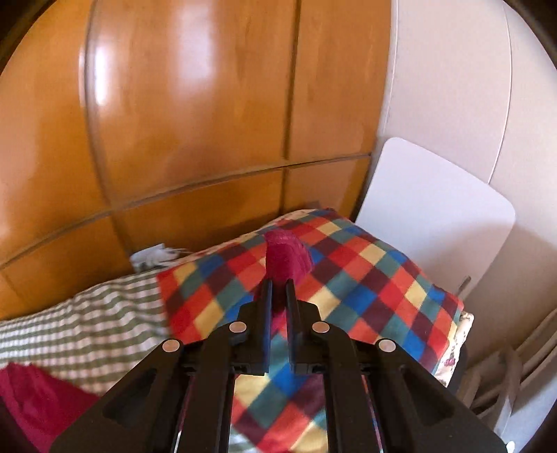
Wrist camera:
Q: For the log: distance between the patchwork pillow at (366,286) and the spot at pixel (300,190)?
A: It comes to 296 mm.
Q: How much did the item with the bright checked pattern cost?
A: I can't tell its price from a photo.
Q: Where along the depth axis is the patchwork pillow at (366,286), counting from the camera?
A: It's 334 mm away.
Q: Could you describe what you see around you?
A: My dark gripper is in front of a large, colourful checked piece of fabric that looks like a pillow, resting on striped, patterned bedding. Behind it is a glossy orange-brown wooden panel, with a white panel and pale wall to the right. Some dark red fabric shows at the lower left.
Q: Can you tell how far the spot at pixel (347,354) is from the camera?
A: Somewhere near 60 mm.
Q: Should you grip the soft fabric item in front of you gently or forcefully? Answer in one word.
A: Gently
